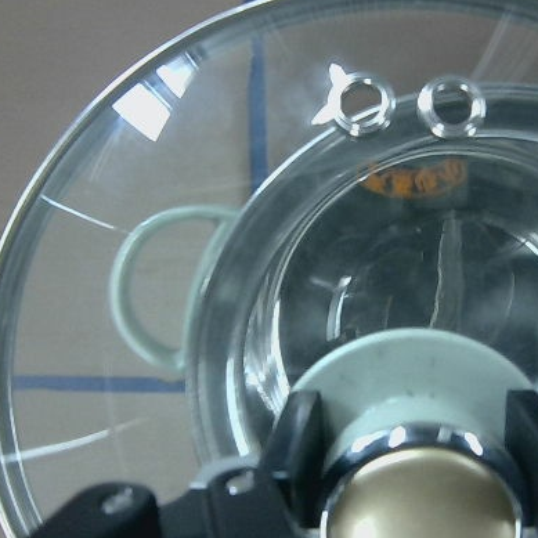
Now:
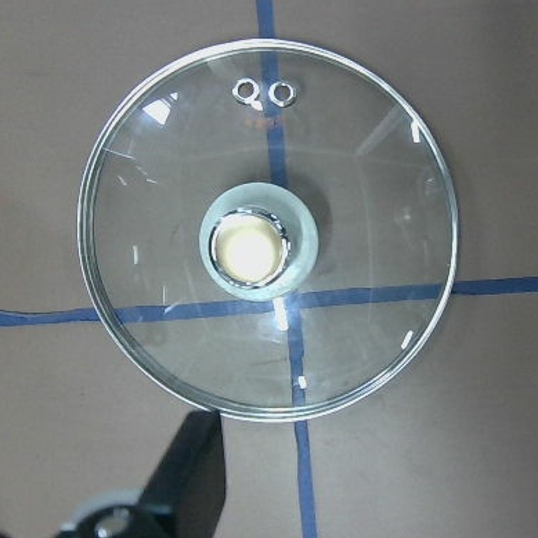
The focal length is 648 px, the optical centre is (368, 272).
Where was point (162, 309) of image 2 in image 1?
out of view
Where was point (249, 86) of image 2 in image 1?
out of view
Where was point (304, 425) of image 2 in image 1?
out of view
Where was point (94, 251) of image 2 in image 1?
out of view
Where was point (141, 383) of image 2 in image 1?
out of view
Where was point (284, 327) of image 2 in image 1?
out of view
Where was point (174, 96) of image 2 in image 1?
out of view
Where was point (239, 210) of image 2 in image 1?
out of view
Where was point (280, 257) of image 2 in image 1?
out of view
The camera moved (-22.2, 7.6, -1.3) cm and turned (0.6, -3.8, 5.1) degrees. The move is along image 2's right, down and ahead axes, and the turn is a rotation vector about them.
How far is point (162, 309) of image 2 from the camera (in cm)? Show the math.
Same point in image 1: out of view, so can't triangulate
Depth ≈ 41.9 cm
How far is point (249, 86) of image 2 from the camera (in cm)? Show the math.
Same point in image 1: out of view, so can't triangulate
Depth ≈ 39.2 cm
